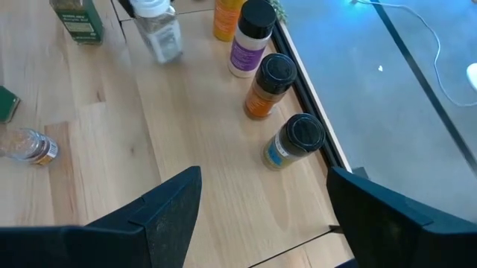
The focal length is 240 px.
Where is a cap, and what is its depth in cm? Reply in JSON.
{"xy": [257, 18], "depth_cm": 28.7}
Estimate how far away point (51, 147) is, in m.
0.323
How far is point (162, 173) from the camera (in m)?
0.316
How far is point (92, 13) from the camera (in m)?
0.366
